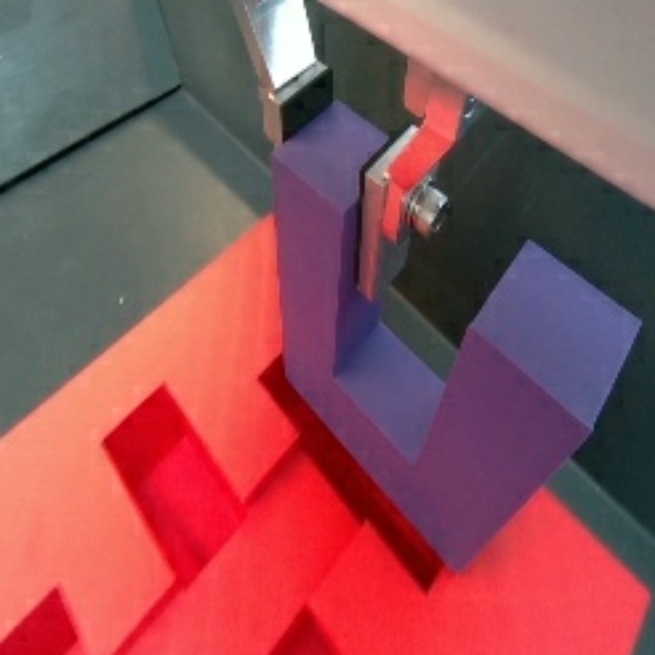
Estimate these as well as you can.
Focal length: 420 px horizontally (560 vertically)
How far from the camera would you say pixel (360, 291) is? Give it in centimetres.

15.0 cm.

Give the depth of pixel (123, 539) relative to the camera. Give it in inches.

6.6 in.

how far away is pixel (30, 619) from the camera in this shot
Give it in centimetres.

15.7 cm.

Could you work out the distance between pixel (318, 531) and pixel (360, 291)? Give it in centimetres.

8.5 cm.

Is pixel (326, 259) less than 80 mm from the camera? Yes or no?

No.

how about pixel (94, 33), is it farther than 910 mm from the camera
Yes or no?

No.

